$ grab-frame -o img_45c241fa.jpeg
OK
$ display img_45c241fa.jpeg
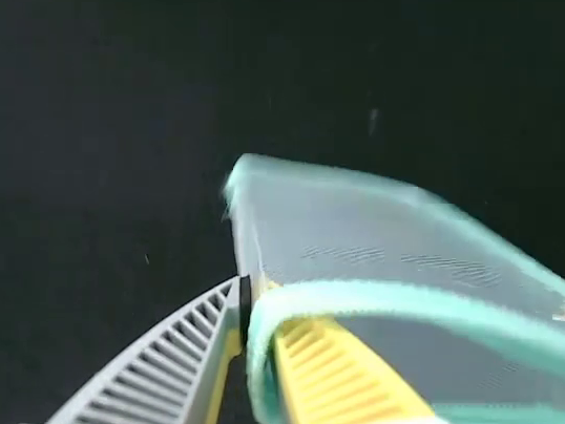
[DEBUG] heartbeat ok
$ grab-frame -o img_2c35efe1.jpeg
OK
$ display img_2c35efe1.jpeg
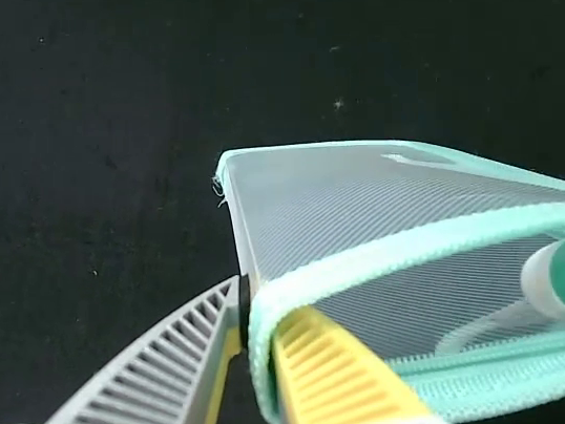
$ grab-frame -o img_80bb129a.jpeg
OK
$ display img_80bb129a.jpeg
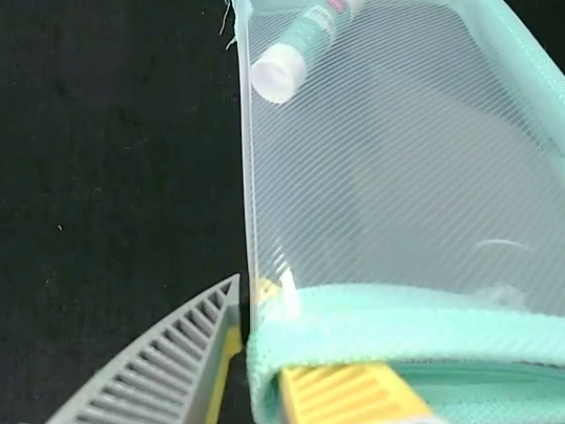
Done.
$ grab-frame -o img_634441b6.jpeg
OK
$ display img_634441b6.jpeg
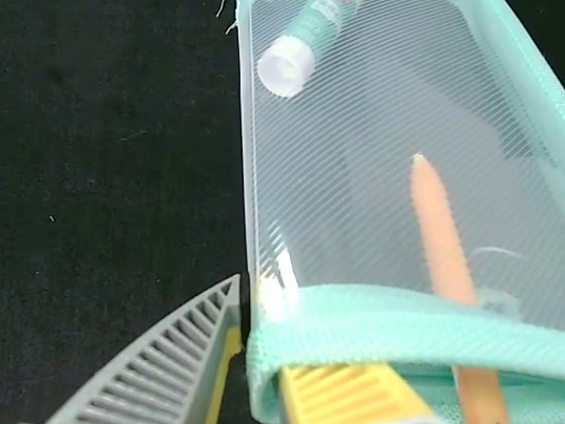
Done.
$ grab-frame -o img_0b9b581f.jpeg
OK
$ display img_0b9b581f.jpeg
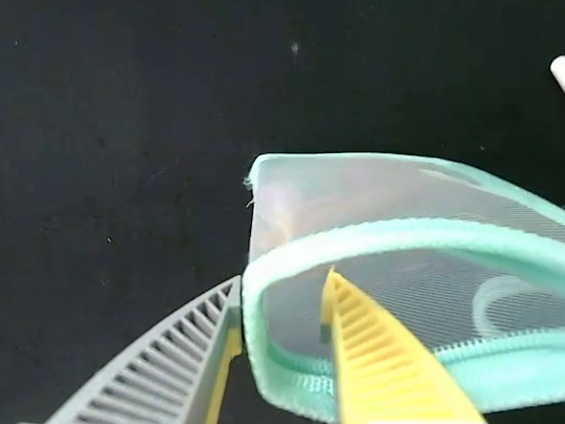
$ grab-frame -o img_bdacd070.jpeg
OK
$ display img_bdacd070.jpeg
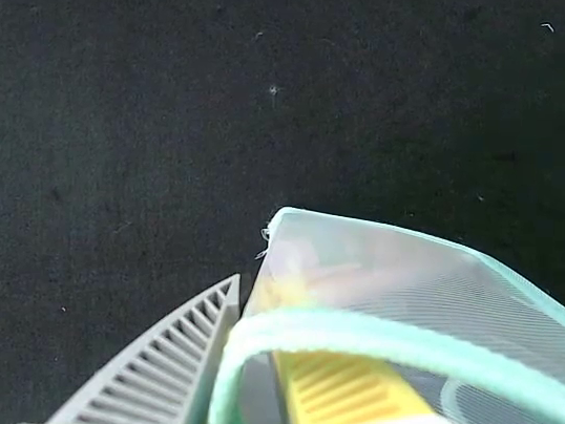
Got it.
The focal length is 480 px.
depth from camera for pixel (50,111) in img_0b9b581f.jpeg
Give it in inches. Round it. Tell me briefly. Somewhere near 13 in.
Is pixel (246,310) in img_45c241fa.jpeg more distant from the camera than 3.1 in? yes
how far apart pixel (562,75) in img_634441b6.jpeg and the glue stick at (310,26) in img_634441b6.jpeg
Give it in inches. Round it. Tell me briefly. About 5 in, straight-line.
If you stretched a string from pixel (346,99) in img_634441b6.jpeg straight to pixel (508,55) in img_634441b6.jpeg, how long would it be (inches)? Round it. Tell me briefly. Roughly 3 in.
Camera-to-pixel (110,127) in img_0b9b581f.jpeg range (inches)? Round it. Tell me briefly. Roughly 13 in from the viewpoint.
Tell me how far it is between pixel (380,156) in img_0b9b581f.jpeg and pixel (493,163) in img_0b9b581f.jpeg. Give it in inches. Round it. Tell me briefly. ~3 in
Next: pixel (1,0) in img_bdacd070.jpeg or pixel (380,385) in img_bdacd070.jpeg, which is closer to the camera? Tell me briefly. Pixel (380,385) in img_bdacd070.jpeg is closer to the camera.
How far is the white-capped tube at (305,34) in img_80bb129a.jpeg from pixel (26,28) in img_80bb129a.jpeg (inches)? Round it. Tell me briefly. Close to 6 in.
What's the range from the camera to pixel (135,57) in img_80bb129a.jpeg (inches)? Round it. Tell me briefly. It's about 9 in away.
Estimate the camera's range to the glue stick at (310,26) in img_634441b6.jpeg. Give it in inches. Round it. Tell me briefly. Approximately 8 in.
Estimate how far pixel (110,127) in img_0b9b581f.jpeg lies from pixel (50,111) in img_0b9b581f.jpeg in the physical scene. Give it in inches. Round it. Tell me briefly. Around 2 in.
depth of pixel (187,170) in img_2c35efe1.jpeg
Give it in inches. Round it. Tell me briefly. Roughly 11 in.
